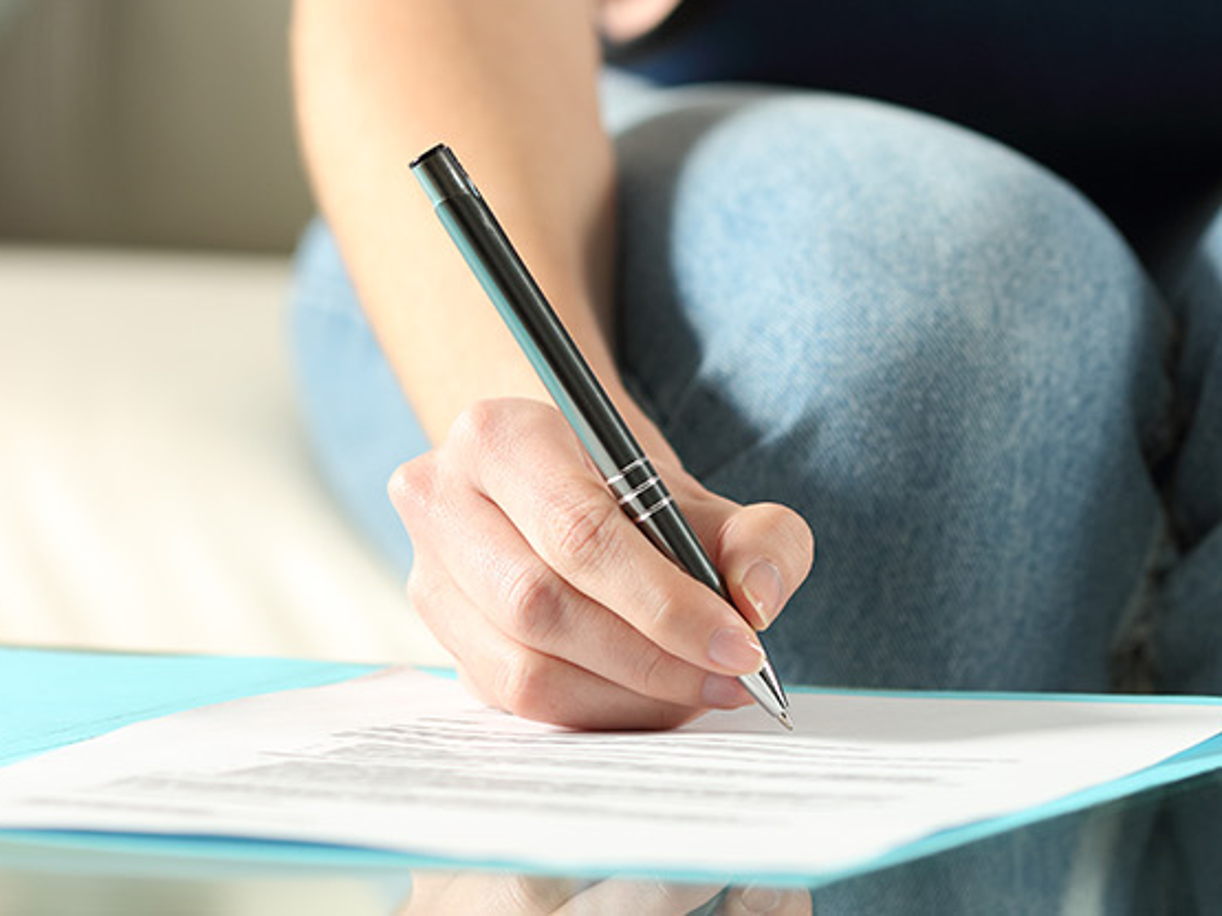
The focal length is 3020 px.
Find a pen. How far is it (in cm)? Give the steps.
Pixel: (575, 388)
Endpoints: (423, 153), (791, 723)
Apparent size = sqrt((791 - 423)^2 + (723 - 153)^2) = 678 px
True size: about 14.1 cm
Distance from the camera = focal length * true size / apparent size = 3020 * 14.1 / 678 = 62.8 cm
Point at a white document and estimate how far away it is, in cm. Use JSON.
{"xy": [569, 784], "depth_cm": 55.5}
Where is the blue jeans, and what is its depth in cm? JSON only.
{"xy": [1207, 388], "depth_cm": 77.9}
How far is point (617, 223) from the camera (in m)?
0.83
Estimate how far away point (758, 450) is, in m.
0.73
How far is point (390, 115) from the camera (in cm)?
79.0
